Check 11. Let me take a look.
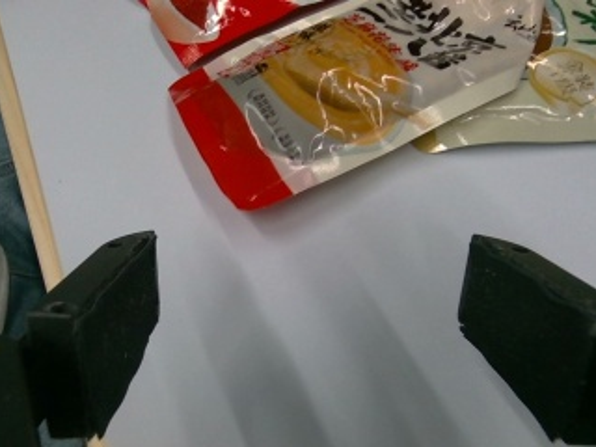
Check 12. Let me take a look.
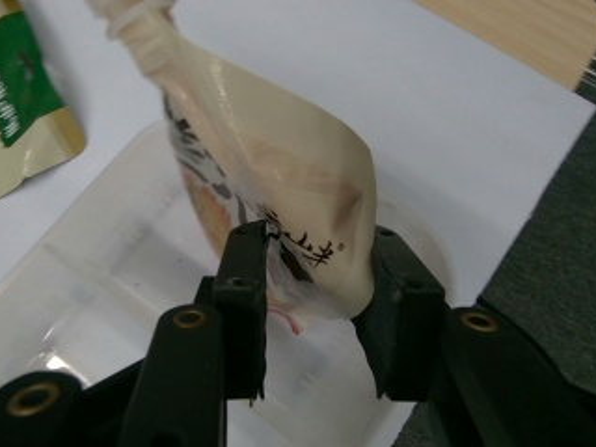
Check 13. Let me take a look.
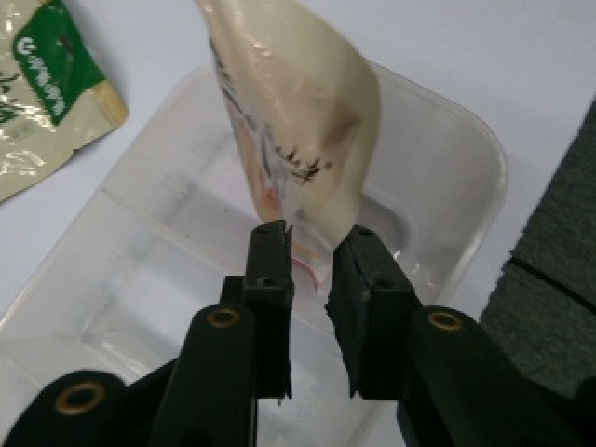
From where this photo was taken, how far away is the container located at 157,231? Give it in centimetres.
It's about 22.8 cm away.

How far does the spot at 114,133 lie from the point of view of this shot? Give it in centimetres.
Depth: 24.7 cm.

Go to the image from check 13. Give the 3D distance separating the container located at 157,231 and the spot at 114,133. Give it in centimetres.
roughly 7.3 cm

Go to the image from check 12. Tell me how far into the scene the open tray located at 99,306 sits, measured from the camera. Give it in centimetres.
21.2 cm or so.

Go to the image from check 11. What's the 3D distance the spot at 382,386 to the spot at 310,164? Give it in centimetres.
Approximately 7.5 cm.

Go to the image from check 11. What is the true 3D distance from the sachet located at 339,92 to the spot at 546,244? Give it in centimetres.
The distance is about 8.9 cm.

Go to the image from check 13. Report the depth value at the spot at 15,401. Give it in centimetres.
I'd estimate 17.6 cm.

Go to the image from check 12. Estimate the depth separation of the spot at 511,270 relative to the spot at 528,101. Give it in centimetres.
Roughly 73.3 cm farther from the camera.

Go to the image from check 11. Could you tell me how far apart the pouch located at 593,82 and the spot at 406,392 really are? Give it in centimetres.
My estimate is 14.5 cm.

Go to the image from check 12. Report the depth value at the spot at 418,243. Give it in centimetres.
The spot at 418,243 sits about 23.3 cm away.

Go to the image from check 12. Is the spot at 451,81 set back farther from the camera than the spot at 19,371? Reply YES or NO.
YES

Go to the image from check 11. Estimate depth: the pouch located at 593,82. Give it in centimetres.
It's roughly 17.0 cm from the lens.

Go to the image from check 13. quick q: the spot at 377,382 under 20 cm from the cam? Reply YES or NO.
YES

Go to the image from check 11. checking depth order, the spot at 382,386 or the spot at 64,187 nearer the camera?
Going with the spot at 382,386.

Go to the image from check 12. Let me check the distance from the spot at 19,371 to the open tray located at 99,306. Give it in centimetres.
I'd say 5.2 cm.

